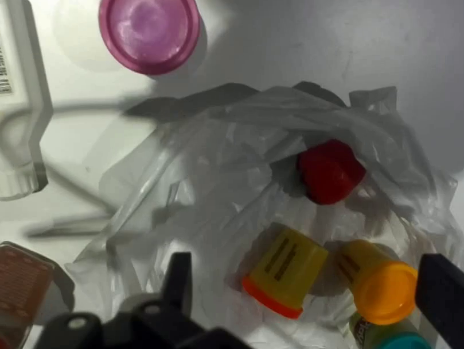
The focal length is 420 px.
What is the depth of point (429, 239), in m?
0.310
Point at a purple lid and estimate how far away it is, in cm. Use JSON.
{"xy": [149, 27], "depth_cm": 21.6}
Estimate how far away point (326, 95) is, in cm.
30.0
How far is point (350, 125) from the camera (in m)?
0.236
